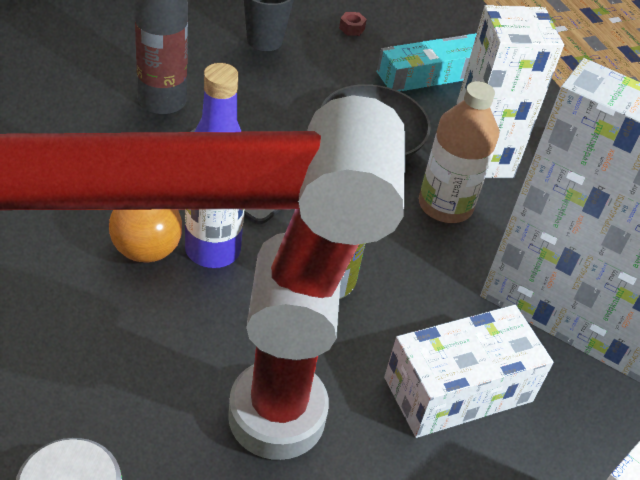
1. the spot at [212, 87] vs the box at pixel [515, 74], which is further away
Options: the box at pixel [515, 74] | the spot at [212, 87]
the box at pixel [515, 74]
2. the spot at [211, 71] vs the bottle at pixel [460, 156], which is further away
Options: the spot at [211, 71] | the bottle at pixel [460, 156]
the bottle at pixel [460, 156]
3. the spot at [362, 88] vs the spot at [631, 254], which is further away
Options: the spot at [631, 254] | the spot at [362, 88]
the spot at [362, 88]
